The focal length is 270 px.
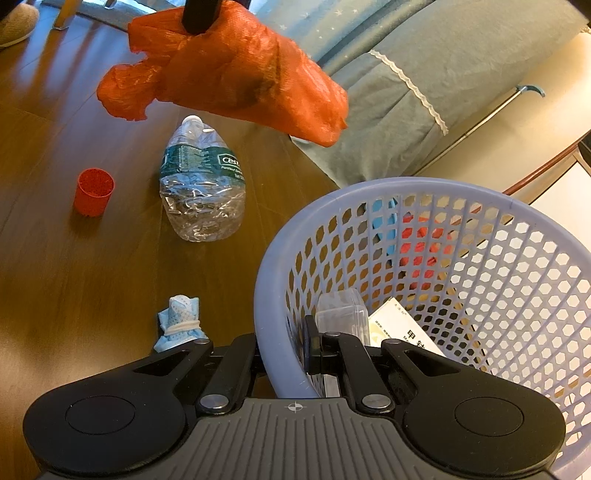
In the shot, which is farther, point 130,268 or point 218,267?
point 218,267

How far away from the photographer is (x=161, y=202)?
10.50 inches

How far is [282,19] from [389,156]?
22.85 inches

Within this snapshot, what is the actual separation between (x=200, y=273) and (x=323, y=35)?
88.2 centimetres

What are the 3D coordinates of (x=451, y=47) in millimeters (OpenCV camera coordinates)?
(424, -579, 526)

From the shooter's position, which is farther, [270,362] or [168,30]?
[168,30]

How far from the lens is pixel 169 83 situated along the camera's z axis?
0.495 feet

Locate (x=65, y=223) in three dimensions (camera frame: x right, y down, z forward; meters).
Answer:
(-0.189, -0.029, 0.174)

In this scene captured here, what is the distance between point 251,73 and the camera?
0.15 m

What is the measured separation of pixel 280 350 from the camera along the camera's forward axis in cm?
8.9

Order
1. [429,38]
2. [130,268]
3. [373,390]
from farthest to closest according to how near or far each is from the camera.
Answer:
[429,38]
[130,268]
[373,390]

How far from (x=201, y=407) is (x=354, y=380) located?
3.9 cm

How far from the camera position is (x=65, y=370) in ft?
0.42

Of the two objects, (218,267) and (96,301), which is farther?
(218,267)

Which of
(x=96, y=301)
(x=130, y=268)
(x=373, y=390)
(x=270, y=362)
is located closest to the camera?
(x=373, y=390)

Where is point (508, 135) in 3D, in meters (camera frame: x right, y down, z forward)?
(0.691, -0.405, 0.671)

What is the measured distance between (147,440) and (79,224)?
21.8cm

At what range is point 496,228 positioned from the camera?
0.19 m

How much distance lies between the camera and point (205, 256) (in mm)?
270

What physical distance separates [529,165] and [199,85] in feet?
3.08

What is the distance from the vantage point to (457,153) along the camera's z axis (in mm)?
744

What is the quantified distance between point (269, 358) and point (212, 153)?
0.27m

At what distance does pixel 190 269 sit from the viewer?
0.25 m
